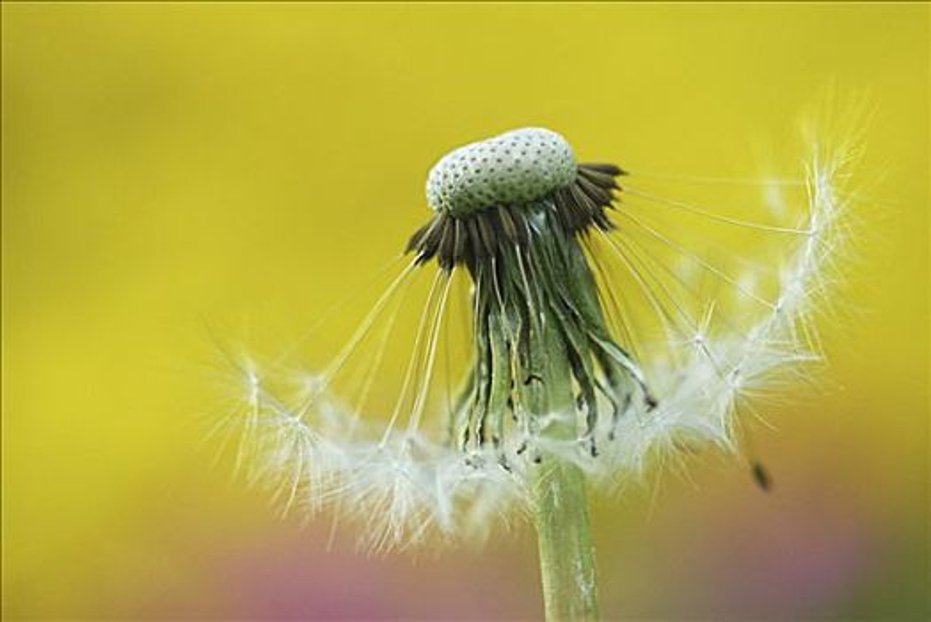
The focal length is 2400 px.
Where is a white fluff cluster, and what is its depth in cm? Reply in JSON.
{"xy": [496, 491], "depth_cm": 14.9}
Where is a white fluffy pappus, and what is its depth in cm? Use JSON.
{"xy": [651, 299], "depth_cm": 14.5}
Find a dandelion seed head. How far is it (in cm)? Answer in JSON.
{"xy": [608, 384], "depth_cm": 13.7}
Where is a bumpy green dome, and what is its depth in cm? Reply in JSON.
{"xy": [501, 171], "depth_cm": 13.2}
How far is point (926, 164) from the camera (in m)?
0.191
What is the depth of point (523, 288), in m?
0.135
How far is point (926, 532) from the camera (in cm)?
19.4
